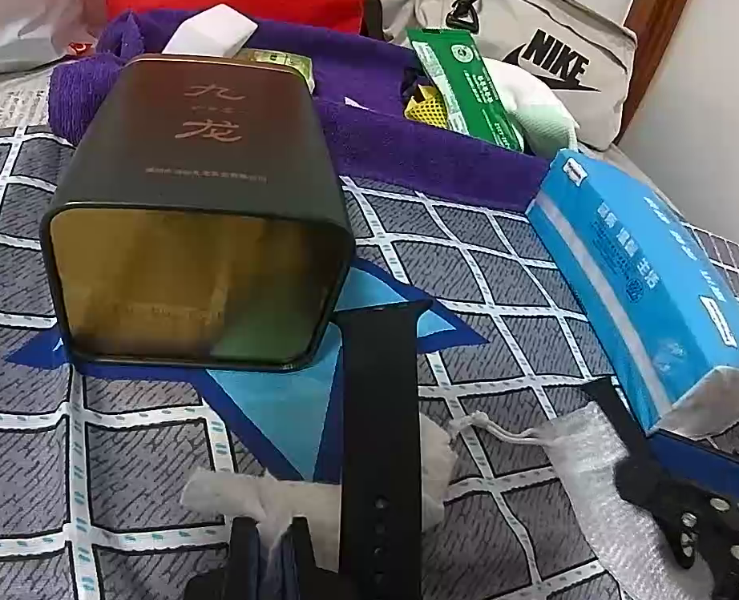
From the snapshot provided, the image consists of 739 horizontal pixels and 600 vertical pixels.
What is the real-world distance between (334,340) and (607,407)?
0.124 metres

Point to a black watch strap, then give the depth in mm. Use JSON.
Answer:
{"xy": [382, 453], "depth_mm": 130}

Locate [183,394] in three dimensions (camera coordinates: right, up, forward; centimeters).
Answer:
(-5.6, -2.8, 14.0)

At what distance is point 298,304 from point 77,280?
0.205 ft

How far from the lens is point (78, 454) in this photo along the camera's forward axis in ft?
0.356

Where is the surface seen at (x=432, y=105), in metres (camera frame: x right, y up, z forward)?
(0.050, 0.141, 0.335)

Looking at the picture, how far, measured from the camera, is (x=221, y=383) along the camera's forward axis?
0.148 m

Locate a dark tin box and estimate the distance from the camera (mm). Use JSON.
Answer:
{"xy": [198, 212], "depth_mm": 109}

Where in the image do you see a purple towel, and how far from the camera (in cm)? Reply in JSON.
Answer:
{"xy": [378, 132], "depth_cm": 24.6}

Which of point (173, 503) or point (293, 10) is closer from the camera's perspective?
point (173, 503)

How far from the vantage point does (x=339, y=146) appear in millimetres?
245

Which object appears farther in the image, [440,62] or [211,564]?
[440,62]

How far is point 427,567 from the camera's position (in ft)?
0.402

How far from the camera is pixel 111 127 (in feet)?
0.414

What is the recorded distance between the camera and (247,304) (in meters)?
0.135

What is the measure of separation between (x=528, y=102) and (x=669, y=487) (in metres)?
0.265

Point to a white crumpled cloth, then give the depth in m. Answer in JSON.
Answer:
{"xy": [242, 493], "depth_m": 0.116}

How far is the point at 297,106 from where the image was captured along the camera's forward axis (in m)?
0.167

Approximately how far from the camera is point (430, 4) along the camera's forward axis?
427mm

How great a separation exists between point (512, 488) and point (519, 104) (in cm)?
27.2

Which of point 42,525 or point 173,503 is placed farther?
point 173,503
